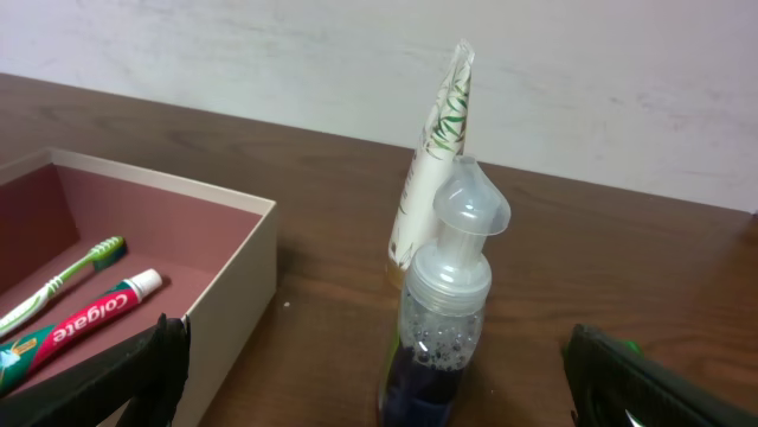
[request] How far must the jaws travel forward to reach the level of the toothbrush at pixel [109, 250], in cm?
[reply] 19.2
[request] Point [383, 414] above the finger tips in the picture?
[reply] no
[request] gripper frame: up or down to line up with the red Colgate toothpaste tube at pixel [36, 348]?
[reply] down
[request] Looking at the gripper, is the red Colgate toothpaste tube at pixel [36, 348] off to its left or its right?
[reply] left
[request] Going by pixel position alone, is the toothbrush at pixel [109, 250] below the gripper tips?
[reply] no
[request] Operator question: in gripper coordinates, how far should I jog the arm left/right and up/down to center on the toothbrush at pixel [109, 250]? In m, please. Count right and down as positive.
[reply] -0.215, 0.084
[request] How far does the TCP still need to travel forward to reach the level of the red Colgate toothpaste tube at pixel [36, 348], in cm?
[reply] 10.5
